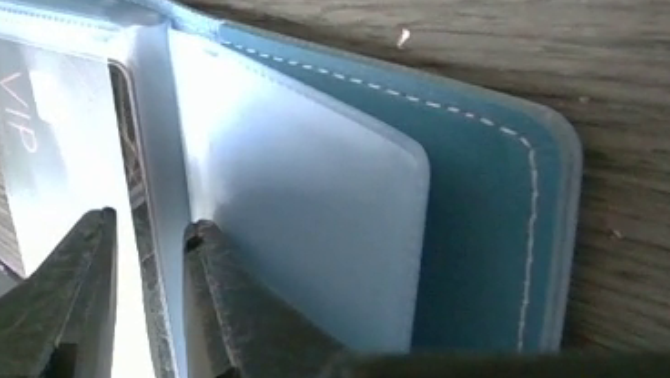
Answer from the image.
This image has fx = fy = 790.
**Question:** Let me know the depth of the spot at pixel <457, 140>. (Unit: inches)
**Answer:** Roughly 3.9 inches.

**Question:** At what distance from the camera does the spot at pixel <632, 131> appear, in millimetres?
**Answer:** Roughly 88 millimetres.

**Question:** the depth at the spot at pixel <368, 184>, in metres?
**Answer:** Roughly 0.107 metres.

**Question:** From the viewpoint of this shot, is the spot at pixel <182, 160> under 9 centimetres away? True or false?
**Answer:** False.

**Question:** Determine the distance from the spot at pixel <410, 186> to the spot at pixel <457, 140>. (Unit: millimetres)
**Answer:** Roughly 8 millimetres.

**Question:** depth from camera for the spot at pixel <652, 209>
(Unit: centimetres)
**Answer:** Roughly 9.0 centimetres.

